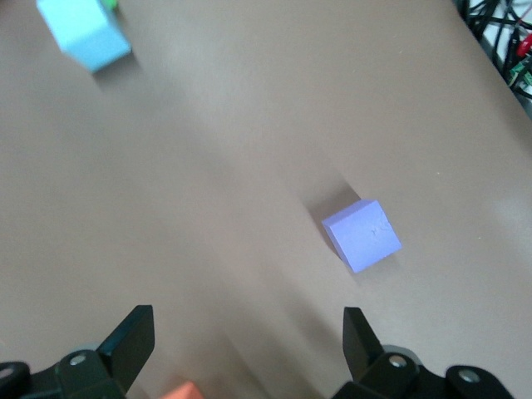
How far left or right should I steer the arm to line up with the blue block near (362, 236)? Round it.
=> right by 0.11 m
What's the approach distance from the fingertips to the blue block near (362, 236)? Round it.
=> 0.19 m
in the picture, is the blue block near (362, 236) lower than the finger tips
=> no
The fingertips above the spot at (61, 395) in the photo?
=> yes
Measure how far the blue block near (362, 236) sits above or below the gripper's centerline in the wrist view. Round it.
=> up by 0.01 m
